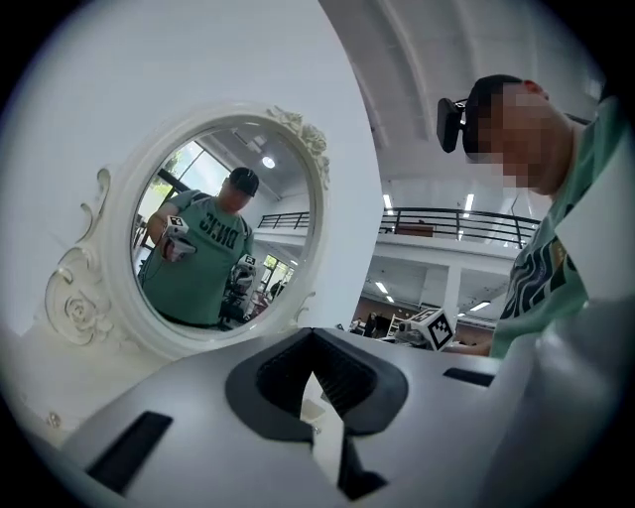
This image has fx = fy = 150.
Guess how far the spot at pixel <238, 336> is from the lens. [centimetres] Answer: Roughly 33 centimeters.
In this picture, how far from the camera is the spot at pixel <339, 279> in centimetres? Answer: The depth is 69 centimeters.
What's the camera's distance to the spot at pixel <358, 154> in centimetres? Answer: Estimated at 69 centimeters.
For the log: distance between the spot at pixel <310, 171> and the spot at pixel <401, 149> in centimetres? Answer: 481 centimeters or so.
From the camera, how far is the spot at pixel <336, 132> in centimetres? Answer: 50 centimeters, roughly.
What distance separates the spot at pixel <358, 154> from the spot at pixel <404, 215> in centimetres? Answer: Roughly 320 centimeters in a straight line.
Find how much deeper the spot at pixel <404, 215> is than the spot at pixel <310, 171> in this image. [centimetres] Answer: Estimated 280 centimeters.
